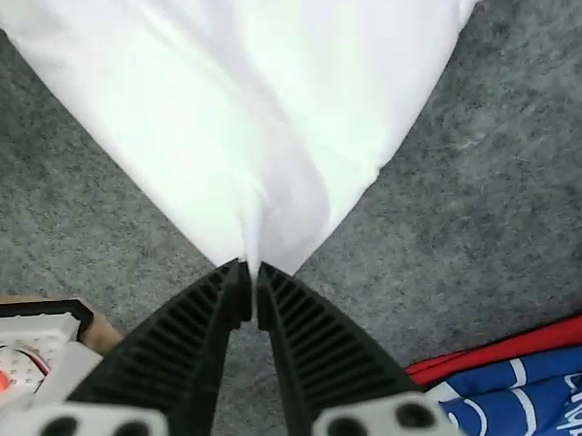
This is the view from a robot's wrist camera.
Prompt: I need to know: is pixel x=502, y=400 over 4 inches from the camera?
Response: Yep.

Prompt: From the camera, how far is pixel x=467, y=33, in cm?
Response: ~18 centimeters.

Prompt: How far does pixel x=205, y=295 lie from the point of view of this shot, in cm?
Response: ~12 centimeters.

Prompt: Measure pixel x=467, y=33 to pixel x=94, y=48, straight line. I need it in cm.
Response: ~15 centimeters.

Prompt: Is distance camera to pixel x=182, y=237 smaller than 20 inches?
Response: Yep.

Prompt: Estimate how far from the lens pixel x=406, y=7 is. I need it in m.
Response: ~0.17 meters.

